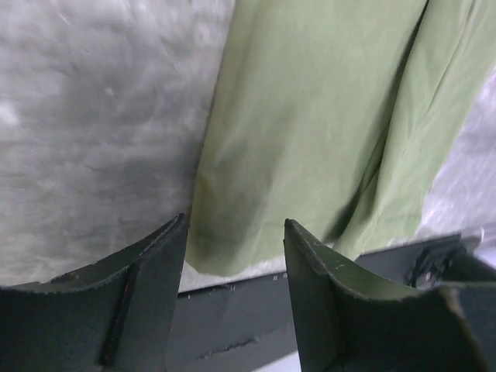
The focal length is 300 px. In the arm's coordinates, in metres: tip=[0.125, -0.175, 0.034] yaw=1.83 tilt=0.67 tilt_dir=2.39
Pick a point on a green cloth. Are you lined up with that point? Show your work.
Green cloth: pixel (343, 101)
Going straight down, the gripper lands at: (220, 209)
Error right in the picture ≈ 0.094 m
Error up in the picture ≈ 0.041 m
Picture right, in the arm's axes = (cos(yaw), sin(yaw)) = (cos(1.83), sin(1.83)) = (-0.256, 0.967)
Picture up, in the arm's axes = (-sin(yaw), cos(yaw)) = (-0.967, -0.256)
Move = error right * picture right + error up * picture up = 0.094 * (-0.256, 0.967) + 0.041 * (-0.967, -0.256) = (-0.064, 0.080) m
Target = tip + move = (0.125, -0.175) + (-0.064, 0.080) = (0.061, -0.095) m
Distance to move = sqrt((-0.064)^2 + 0.080^2) = 0.102 m
Lined up (within 0.02 m)? 0.102 >= 0.02, so no
